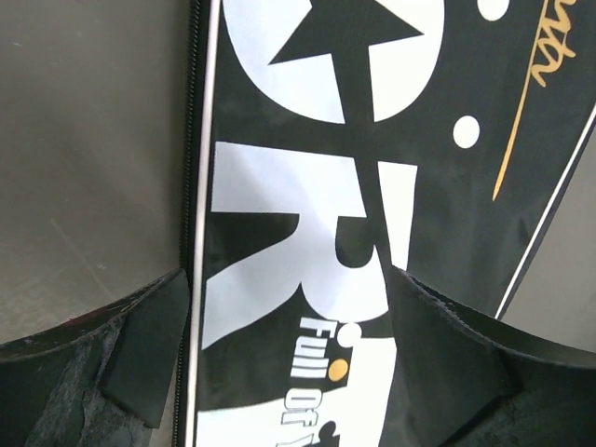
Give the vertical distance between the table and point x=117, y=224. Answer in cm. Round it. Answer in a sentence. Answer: Its height is 0 centimetres.
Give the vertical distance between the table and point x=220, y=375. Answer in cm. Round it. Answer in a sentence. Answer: It's 2 centimetres up.
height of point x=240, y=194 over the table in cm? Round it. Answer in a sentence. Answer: Its height is 2 centimetres.
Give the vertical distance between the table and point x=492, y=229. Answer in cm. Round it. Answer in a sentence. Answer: Its height is 0 centimetres.
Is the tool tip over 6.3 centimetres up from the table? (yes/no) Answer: no
